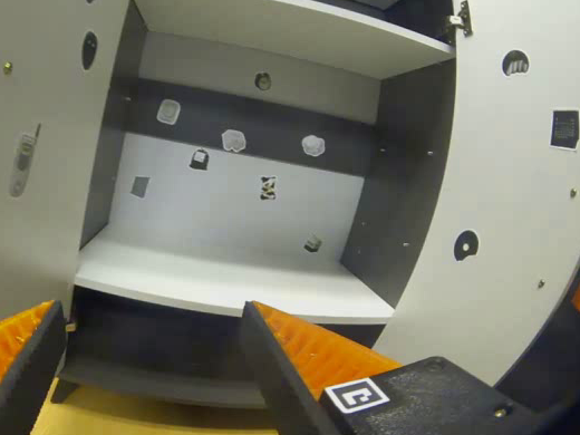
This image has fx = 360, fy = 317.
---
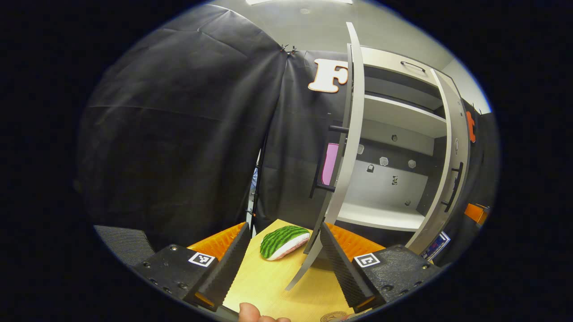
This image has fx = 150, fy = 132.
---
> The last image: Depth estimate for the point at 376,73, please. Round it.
roughly 37 centimeters
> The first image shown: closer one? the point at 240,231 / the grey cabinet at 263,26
the grey cabinet at 263,26
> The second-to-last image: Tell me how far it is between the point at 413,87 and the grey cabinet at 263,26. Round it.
roughly 29 centimeters
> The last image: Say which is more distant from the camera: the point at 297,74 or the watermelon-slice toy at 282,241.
the point at 297,74
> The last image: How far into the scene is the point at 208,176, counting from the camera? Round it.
roughly 53 centimeters
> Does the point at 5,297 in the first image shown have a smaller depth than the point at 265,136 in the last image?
yes
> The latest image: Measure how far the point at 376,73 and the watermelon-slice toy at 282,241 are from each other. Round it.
roughly 87 centimeters
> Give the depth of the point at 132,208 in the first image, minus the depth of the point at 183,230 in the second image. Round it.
21 centimeters
